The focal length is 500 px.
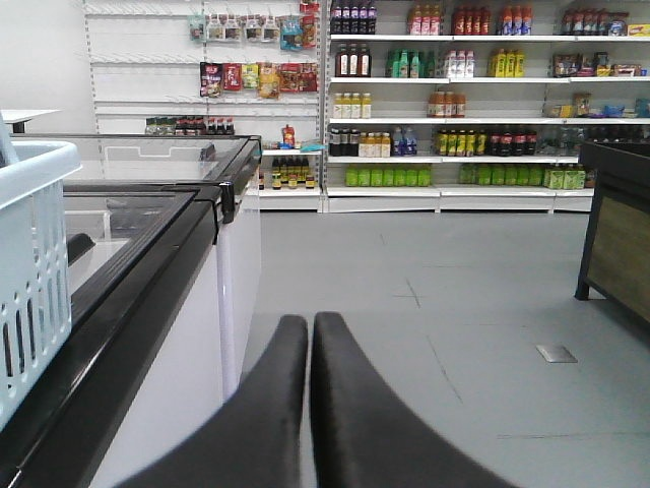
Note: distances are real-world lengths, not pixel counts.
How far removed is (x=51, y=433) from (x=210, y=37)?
418.4cm

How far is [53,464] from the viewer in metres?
0.31

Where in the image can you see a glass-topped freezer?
[153,235]

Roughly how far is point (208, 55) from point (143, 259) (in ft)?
12.77

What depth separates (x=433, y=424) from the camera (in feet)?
5.25

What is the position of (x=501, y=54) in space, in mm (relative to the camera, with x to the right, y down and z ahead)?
(1468, -1305, 3953)

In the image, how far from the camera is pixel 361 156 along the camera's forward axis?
4036mm

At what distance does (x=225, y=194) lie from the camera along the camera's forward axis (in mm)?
986

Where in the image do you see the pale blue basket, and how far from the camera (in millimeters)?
(36,276), 326 millimeters

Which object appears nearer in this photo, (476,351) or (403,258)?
(476,351)

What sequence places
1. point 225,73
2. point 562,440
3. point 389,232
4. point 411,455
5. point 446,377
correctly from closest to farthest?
point 411,455
point 562,440
point 446,377
point 389,232
point 225,73

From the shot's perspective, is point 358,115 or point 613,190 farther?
point 358,115

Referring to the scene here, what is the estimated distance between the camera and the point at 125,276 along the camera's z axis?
54.4 cm

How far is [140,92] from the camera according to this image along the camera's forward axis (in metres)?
4.25

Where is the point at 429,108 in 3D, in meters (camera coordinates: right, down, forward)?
(0.956, -0.933, 4.149)

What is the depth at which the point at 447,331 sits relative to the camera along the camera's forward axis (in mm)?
2180

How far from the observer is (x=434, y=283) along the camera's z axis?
2681mm

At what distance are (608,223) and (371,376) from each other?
254.3 cm

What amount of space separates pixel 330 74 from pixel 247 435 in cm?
418.0
